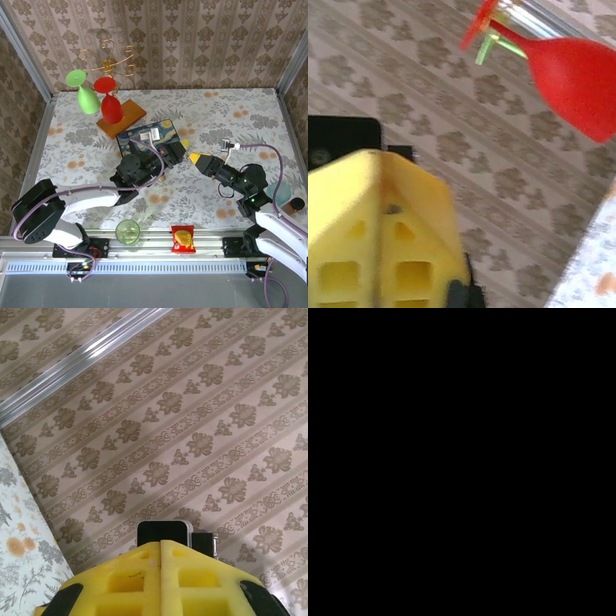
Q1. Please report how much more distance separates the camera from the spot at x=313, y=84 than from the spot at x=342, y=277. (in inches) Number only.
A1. 27.6

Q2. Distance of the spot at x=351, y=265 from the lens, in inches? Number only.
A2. 4.1

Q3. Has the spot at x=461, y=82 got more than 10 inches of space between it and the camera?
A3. yes

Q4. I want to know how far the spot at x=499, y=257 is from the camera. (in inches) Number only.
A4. 31.3

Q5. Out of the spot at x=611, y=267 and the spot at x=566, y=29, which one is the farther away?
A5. spot at x=566, y=29

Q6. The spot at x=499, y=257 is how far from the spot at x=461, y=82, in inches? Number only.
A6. 14.0

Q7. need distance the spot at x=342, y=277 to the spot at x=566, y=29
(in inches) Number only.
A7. 33.6

